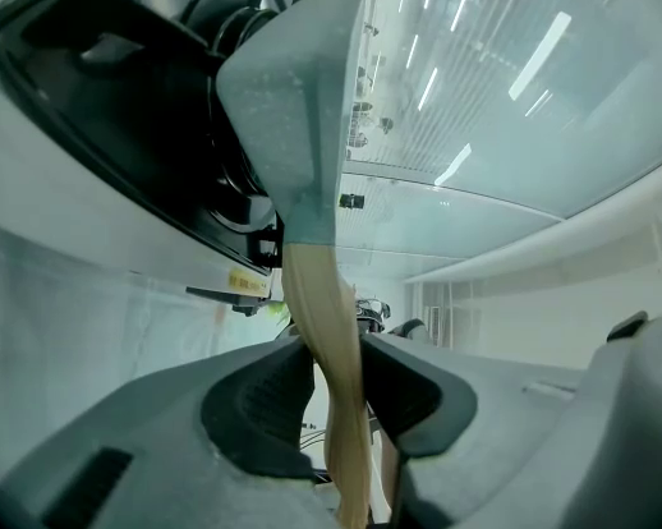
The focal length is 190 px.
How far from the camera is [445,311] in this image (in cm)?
322.7

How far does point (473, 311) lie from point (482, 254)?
172.9 centimetres

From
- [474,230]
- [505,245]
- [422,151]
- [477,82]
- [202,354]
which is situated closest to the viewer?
[202,354]

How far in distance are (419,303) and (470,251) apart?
2295mm

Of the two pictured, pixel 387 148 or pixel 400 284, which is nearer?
pixel 387 148

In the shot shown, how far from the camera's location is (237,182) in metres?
0.096

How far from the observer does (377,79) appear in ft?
1.132

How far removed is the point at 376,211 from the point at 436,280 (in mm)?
2920

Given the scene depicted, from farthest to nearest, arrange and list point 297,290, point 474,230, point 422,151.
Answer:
1. point 474,230
2. point 422,151
3. point 297,290

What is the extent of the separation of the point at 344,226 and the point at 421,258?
1.164m

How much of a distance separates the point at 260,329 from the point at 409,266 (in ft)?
7.915

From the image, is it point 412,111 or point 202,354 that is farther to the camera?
point 412,111

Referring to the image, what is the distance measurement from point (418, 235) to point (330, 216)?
1.379 metres

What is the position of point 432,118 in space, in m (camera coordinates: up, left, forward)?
(0.416, -0.293, 0.422)

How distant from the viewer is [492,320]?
2294 millimetres

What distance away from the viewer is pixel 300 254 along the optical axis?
75mm

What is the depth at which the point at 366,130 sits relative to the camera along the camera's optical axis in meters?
0.509

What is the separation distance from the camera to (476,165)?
21.60 inches

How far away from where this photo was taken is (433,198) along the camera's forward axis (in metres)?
0.795

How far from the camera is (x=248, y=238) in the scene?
5.25 inches

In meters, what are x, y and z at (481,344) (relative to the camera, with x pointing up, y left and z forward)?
(-1.291, -2.276, 2.448)

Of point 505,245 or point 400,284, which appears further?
point 400,284

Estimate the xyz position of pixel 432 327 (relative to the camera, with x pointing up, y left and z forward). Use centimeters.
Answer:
(-119.9, -184.6, 326.6)
